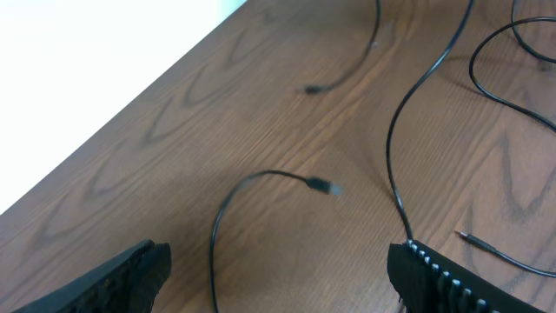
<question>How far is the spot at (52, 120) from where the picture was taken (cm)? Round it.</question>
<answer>About 42 cm.</answer>
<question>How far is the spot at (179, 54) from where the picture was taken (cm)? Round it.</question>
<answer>About 54 cm.</answer>
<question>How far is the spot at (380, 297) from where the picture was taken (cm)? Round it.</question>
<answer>About 29 cm.</answer>
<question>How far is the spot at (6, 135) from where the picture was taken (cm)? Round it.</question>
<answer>About 39 cm.</answer>
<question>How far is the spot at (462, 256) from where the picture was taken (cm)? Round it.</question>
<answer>About 29 cm.</answer>
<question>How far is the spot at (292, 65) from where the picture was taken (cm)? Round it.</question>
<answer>About 48 cm.</answer>
